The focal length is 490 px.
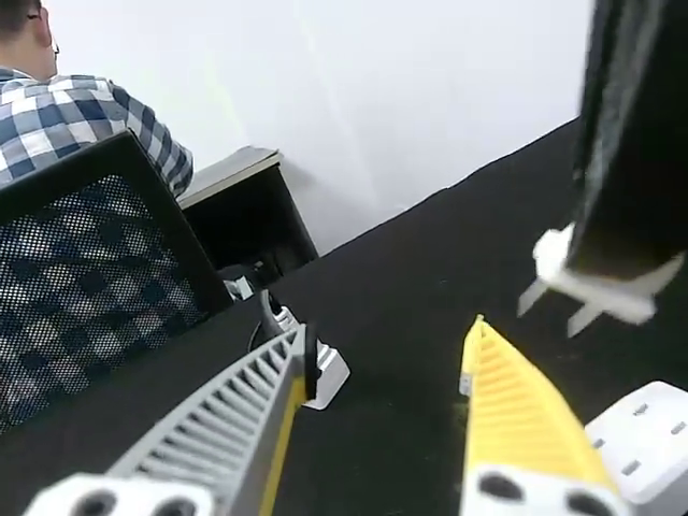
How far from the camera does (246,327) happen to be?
0.381 metres

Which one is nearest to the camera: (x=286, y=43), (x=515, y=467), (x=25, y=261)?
(x=515, y=467)

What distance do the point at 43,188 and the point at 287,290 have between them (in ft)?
0.946

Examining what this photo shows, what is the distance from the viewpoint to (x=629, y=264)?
0.297 ft

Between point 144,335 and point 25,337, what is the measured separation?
0.125 metres

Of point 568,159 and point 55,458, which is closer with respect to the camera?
point 55,458

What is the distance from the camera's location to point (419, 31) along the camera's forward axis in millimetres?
1171

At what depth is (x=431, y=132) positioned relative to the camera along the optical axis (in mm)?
1291

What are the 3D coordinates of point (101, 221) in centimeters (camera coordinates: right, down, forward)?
(-25.1, -3.4, 53.4)

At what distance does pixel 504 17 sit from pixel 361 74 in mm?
451

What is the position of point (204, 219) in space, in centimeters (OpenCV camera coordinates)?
(-38.4, -9.9, 147.4)

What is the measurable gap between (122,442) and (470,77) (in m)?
1.070

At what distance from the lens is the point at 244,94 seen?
1.534 metres

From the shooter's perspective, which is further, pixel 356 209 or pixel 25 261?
pixel 356 209

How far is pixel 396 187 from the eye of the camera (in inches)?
58.93

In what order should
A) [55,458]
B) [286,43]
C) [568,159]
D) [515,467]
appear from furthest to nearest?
[286,43]
[568,159]
[55,458]
[515,467]

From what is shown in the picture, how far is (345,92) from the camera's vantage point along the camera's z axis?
1429 millimetres

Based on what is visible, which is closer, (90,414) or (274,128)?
(90,414)

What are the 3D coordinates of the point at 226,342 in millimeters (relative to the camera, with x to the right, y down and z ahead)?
(-81, 69, 374)

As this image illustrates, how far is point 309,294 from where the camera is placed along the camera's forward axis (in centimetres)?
39.0

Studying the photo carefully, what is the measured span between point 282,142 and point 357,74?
342 millimetres

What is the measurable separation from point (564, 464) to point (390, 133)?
1376 mm

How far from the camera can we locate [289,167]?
5.294 ft
